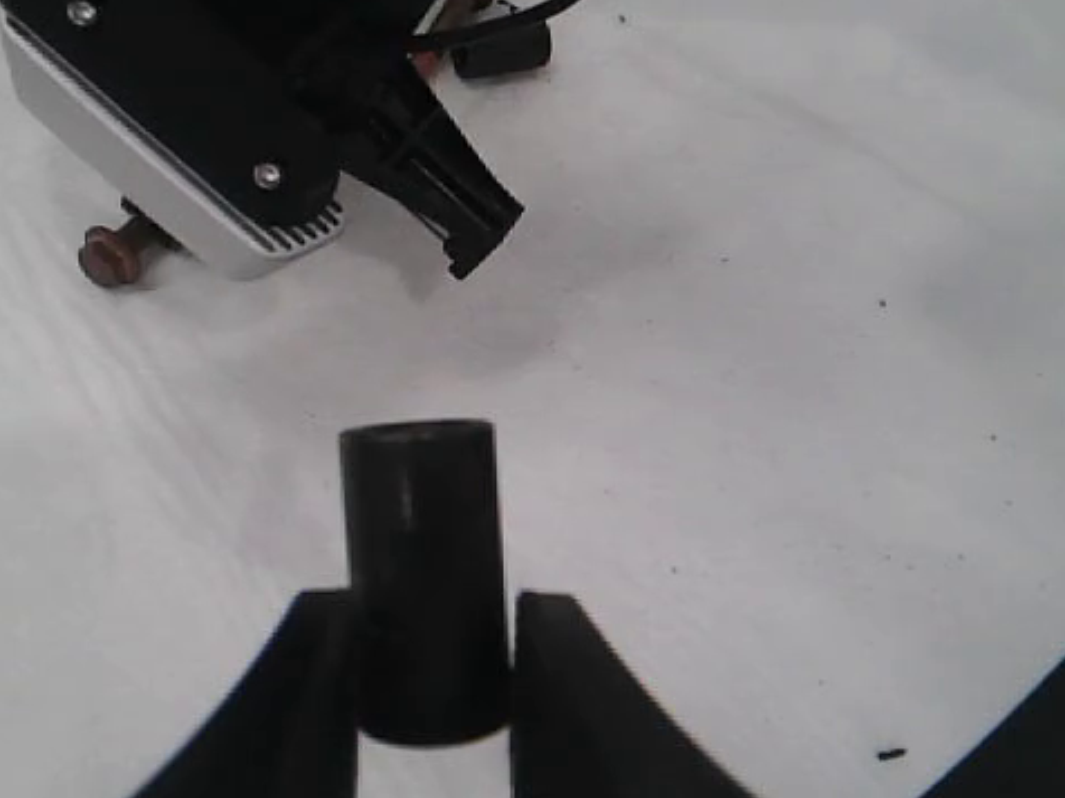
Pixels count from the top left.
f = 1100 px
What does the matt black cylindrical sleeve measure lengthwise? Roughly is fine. approximately 34 millimetres
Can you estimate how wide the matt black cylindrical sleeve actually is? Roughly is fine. approximately 17 millimetres
